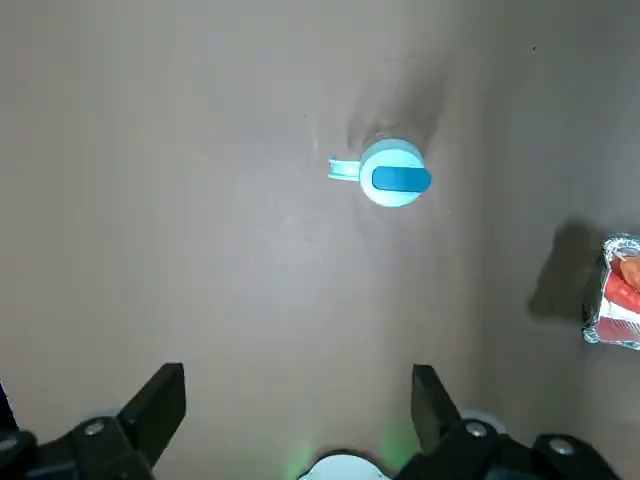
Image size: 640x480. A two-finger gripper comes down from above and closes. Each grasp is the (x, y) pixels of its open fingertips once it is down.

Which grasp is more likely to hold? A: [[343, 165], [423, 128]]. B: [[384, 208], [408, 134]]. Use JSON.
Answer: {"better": "B", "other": "slips"}

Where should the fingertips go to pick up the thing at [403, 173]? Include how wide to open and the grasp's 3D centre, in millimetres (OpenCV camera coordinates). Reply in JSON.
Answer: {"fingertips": [[352, 186], [432, 154]], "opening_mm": 82, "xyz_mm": [68, -73, 381]}

